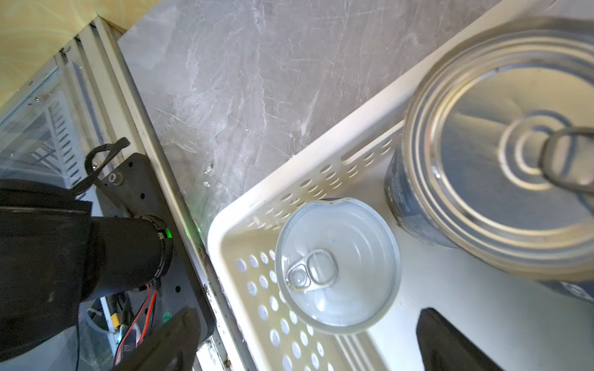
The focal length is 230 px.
From where the picture was taken, pixel 62,79 is about 0.325 metres away.
The distance from the camera to the corner can seen at 338,265 is 0.138 metres.
The real-world distance between pixel 459,162 and the corner can seen at 338,265 is approximately 0.083 metres.
